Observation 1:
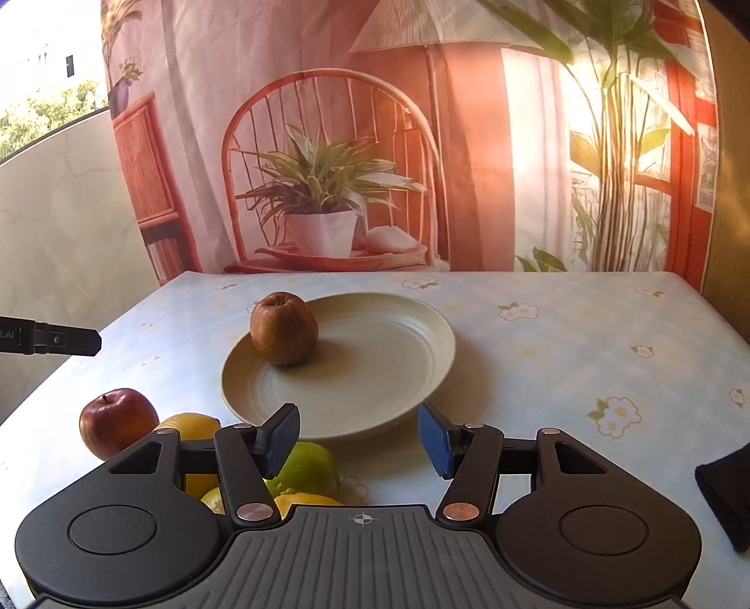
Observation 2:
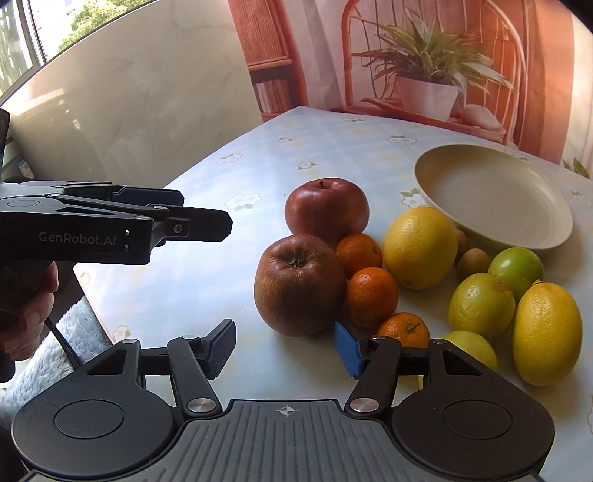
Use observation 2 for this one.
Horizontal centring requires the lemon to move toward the left.
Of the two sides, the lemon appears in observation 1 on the left.
